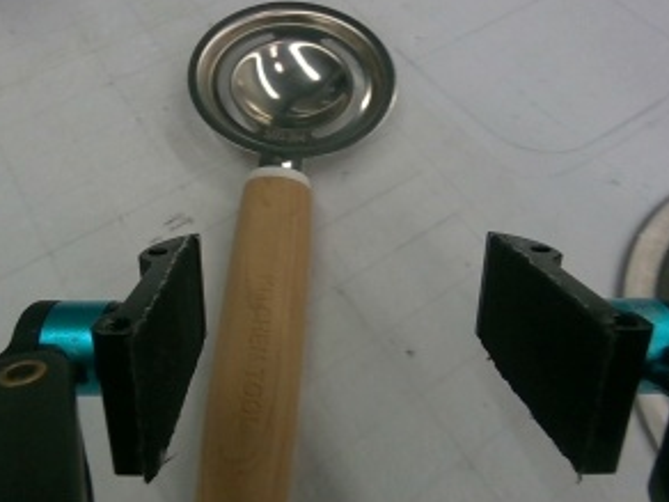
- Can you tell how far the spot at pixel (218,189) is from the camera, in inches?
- About 7 in.
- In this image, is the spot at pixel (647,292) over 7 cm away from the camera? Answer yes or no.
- Yes.
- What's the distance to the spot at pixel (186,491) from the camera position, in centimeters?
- It's roughly 12 cm from the lens.
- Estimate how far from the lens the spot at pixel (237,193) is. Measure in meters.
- Around 0.17 m.
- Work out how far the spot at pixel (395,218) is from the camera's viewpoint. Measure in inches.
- The depth is 7 in.
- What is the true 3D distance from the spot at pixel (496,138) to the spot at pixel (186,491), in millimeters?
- 153 mm or so.
